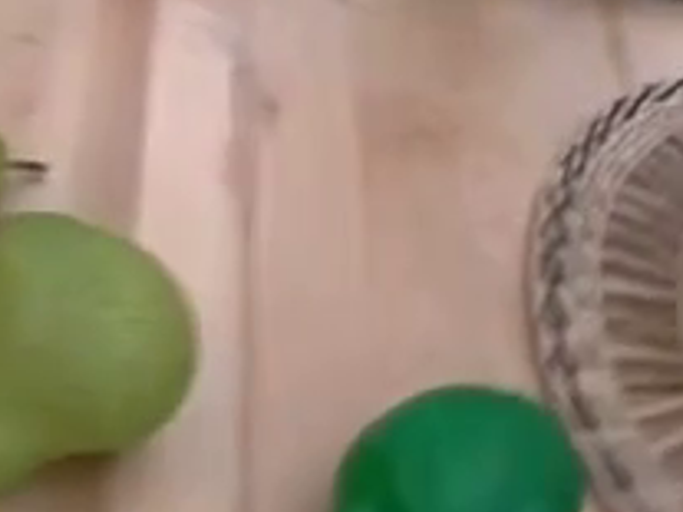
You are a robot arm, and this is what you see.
Q1. As seen in the photo, which lies farther from the camera: the point at (209,500) or the point at (311,239)?
A1. The point at (311,239)

Q2. In this picture, how far from the camera is the point at (559,308)? Measure in cm. No need to be exact.
A2. 44 centimetres

Q3. From this vantage point, how far off is the point at (476,166)? Measure in cm. No need to be exact.
A3. 49 centimetres

Q4. For the point at (651,497) and the point at (453,127), which is farther from the camera?
A4. The point at (453,127)

Q5. how far between the point at (651,497) and the point at (453,127)
Measure in cm. No need to be exact.
A5. 19 centimetres

